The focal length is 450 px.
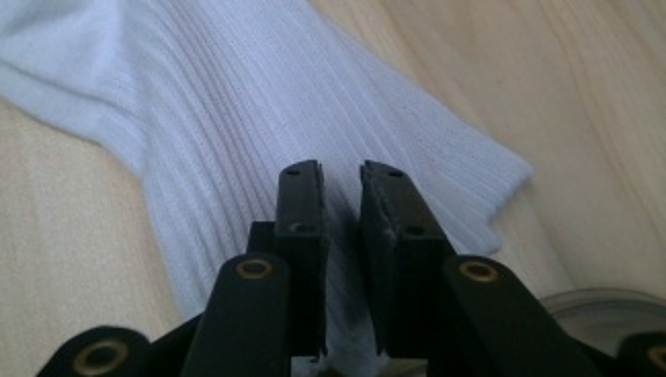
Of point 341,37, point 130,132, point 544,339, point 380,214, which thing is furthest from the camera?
point 341,37

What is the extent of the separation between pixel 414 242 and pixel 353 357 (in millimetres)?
34

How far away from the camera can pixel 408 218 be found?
0.250 feet

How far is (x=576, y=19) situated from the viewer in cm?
14.2

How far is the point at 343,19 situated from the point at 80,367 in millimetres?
116

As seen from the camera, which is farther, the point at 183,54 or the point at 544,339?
the point at 183,54

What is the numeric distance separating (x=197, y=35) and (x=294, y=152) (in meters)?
0.041

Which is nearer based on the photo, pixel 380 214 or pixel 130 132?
pixel 380 214

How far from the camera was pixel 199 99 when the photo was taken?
0.099m

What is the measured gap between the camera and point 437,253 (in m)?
0.072

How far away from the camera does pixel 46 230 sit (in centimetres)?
11.0

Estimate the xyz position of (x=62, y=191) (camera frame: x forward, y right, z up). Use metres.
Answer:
(0.113, -0.072, -0.001)

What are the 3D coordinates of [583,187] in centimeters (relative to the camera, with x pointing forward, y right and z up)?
(12.7, 6.8, 0.0)

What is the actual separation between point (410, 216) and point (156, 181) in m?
0.056

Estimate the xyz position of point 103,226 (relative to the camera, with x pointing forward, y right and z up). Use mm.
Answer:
(112, -60, -10)

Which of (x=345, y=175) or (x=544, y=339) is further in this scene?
(x=345, y=175)

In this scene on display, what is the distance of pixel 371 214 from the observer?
0.280 ft

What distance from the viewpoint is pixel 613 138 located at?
0.132 metres

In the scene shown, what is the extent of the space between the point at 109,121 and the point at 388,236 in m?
0.071

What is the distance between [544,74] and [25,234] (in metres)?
0.151

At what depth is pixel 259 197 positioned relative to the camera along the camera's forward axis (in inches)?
3.84

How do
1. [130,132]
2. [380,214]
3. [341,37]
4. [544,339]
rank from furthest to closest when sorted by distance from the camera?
[341,37] → [130,132] → [380,214] → [544,339]

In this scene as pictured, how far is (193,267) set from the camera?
9.3 cm
